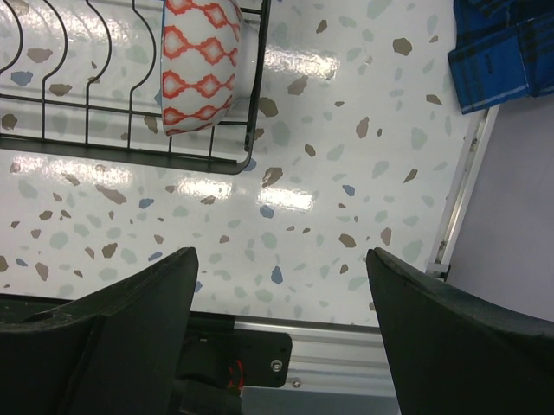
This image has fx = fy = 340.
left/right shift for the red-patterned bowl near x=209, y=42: 0.042m to the left
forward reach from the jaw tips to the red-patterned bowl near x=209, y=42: 0.120m
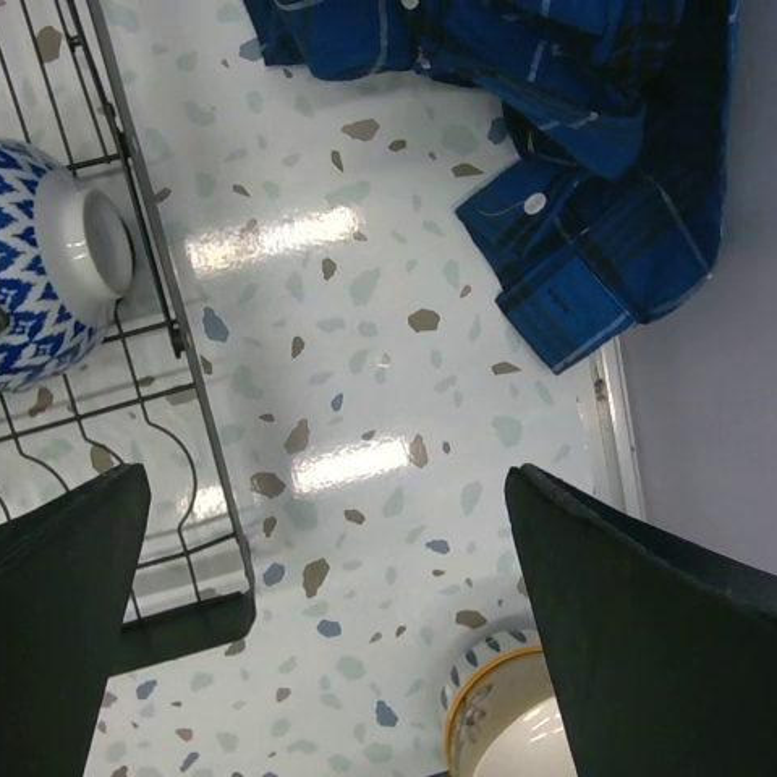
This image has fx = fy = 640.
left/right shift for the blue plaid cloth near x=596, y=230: 0.145m to the right
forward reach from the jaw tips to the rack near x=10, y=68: 0.268m
